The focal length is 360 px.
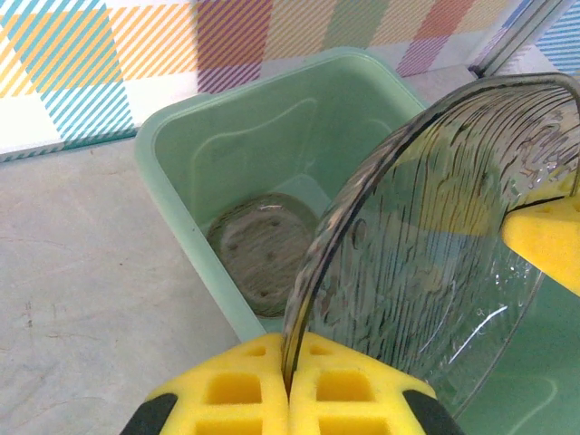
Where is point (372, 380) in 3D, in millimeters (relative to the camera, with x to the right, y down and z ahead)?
(17, 31, 68)

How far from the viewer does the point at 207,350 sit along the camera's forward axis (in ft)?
1.231

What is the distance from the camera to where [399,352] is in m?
0.147

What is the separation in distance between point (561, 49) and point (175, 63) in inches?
25.86

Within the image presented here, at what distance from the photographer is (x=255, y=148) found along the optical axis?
36.4 cm

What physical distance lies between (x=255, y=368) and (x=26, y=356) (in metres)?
0.373

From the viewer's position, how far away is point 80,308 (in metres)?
0.365

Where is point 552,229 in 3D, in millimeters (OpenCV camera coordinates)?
(101, 4, 133)

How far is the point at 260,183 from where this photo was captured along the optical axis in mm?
440

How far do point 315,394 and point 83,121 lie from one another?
470 millimetres

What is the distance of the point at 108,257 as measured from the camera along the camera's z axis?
0.394m

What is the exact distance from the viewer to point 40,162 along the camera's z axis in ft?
1.391

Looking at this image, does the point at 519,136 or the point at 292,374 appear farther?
the point at 519,136

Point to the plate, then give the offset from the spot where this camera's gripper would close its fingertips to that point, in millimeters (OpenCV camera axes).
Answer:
(426, 263), offset (57, -17, 52)

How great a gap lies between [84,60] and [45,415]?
347mm

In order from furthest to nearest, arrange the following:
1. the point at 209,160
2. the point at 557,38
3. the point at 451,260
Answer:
1. the point at 557,38
2. the point at 209,160
3. the point at 451,260

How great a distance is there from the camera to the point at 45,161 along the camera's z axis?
425 millimetres
